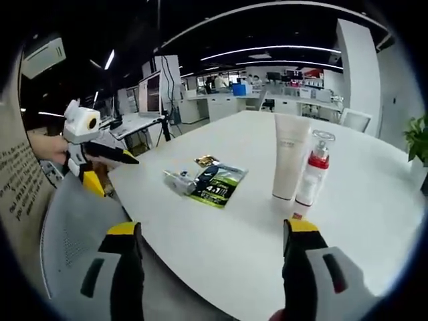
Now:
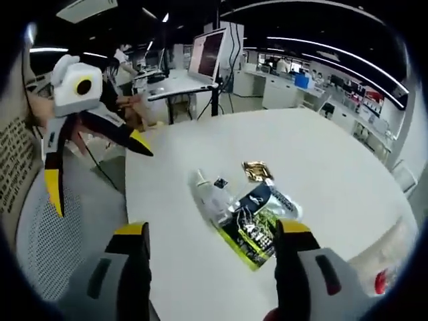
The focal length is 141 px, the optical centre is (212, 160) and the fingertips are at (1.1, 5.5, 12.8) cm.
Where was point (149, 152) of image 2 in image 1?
[136, 161]
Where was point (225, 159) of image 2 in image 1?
[182, 161]
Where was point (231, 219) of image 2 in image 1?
[195, 186]
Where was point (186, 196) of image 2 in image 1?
[161, 186]
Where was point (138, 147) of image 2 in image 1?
[129, 159]
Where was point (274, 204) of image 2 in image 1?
[222, 172]
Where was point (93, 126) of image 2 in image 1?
[94, 153]
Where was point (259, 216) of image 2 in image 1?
[213, 180]
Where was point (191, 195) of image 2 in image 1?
[165, 185]
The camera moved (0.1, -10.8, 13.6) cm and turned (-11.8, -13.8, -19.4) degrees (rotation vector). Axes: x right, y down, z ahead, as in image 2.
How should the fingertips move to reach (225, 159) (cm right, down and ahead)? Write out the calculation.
Same point in image 1: (182, 161)
Lens distortion: small
Corrected for the turn = (182, 161) rotated by (11.8, 13.8, 19.4) degrees = (222, 128)
Disparity in y = 128 − 159 = -31 px
Pixels from centre = 128 − 160 = -32 px
Depth = (focal length × move down − pixels from centre × move ahead) ÷ disparity = (141 × (-10.8) − (-32) × 13.6) ÷ (-31) = (-1522.8 − (-435.2)) ÷ (-31) = -1087.6 ÷ (-31) = 35.1 cm
Right of the camera = (x − centre x) × depth ÷ focal length = (225 − 212) × 35.1 ÷ 141 = 3.2 cm
Down from the camera = (y − centre y) × depth ÷ focal length = (159 − 160) × 35.1 ÷ 141 = -0.2 cm
From the fingertips = (right, down, depth) − fingertips = (3.2, -0.2, 35.1) − (1.1, 5.5, 12.8) = (2.1, -5.7, 22.3) cm
Between the fingers? no
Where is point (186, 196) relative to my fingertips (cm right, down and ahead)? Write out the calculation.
Same point in image 1: (161, 186)
Lens distortion: small
Corrected for the turn = (161, 186) rotated by (11.8, 13.8, 19.4) degrees = (196, 145)
Disparity in y = 145 − 196 = -51 px
Pixels from centre = 145 − 160 = -15 px
Depth = (focal length × move down − pixels from centre × move ahead) ÷ disparity = (141 × (-10.8) − (-15) × 13.6) ÷ (-51) = (-1522.8 − (-204)) ÷ (-51) = -1318.8 ÷ (-51) = 25.9 cm
Right of the camera ≈ -4.9 cm
Down from the camera ≈ 6.9 cm
From the fingertips = (right, down, depth) − fingertips = (-4.9, 6.9, 25.9) − (1.1, 5.5, 12.8) = (-6.0, 1.4, 13.1) cm
Between the fingers? no
